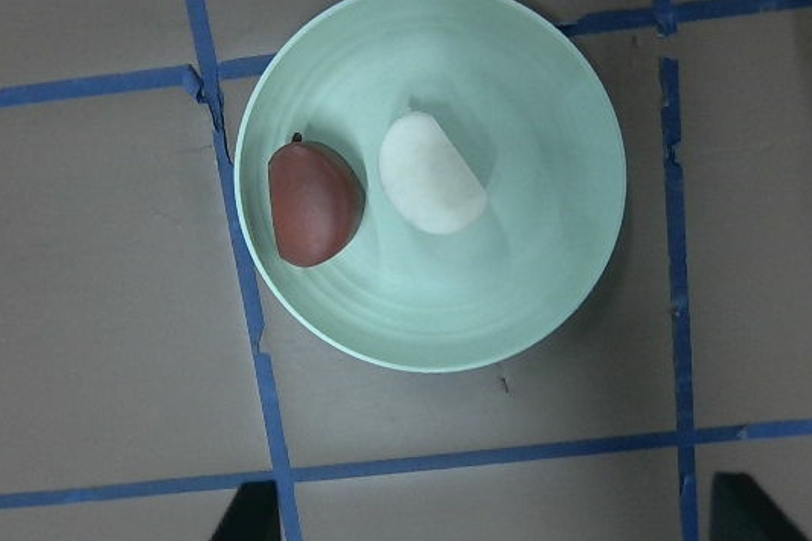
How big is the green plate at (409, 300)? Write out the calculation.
Real size ≈ 20.0 cm
Edge pixels: (292, 38), (568, 315)
Size in pixels = √((568 - 292)² + (315 - 38)²) = 391 px
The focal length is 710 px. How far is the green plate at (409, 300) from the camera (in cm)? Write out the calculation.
Distance = focal length · real size / size in pixels = 710 · 20.0 / 391 = 36.3 cm
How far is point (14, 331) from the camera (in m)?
0.410
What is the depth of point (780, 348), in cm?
40.5
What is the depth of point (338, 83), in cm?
36.9
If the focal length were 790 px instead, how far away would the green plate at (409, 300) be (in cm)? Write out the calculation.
Distance = focal length · real size / size in pixels = 790 · 20.0 / 391 = 40.4 cm
